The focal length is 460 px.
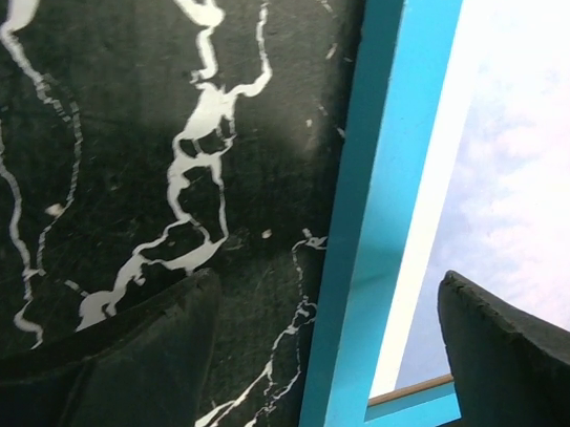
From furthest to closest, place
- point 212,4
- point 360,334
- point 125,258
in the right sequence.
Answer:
point 360,334
point 125,258
point 212,4

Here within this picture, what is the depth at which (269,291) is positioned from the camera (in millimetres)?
164

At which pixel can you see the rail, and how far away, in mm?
(370, 238), 146 mm

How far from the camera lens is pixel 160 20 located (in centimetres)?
11.6

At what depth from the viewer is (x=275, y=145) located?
0.14 m

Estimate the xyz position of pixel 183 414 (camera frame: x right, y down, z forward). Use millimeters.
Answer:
(-26, 51, 117)

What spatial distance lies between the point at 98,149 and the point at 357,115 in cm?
7.4

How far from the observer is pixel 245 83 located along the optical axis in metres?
0.13

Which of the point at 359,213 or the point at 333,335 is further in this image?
the point at 333,335

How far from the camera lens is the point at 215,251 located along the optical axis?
0.15 m

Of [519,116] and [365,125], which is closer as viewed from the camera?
[365,125]

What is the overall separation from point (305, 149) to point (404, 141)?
0.102ft

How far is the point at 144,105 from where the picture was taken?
0.403ft

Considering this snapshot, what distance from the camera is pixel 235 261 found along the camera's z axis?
0.503ft

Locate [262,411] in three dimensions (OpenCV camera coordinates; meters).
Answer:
(-0.009, 0.083, 0.190)

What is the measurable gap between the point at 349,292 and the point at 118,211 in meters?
0.08

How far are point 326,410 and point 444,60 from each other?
13.4cm

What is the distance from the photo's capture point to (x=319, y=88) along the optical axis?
0.14m
